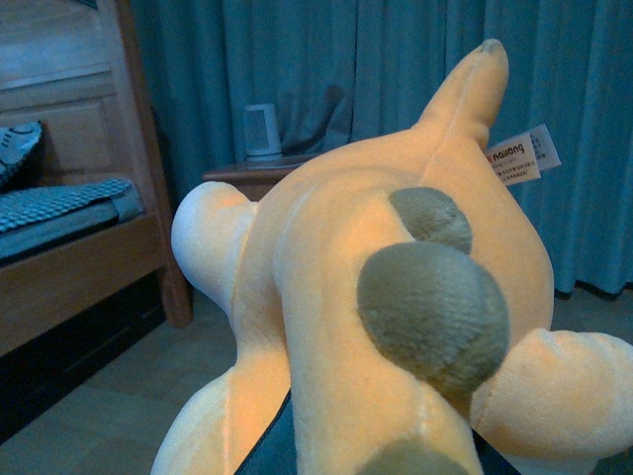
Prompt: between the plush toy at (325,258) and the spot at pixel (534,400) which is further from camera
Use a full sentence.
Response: Between the plush toy at (325,258) and the spot at pixel (534,400), the greater distance from the camera belongs to the spot at pixel (534,400).

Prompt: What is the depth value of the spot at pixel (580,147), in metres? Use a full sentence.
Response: In camera coordinates, the spot at pixel (580,147) has a depth of 1.085 metres.

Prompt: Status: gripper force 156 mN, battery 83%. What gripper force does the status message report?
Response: The reported gripper force is 156 mN.

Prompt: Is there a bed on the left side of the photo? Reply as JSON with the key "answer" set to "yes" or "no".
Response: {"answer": "yes"}

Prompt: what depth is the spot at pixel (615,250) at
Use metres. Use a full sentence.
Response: The camera is separated from the spot at pixel (615,250) by 1.132 metres.

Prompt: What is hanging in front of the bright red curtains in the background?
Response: The curtains are blue-green, not red.

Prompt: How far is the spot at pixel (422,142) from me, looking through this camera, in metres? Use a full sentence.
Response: In camera coordinates, the spot at pixel (422,142) has a depth of 0.158 metres.

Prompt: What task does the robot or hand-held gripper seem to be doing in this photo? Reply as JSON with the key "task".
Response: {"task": "handling a soft stuffed animal in a bedroom"}

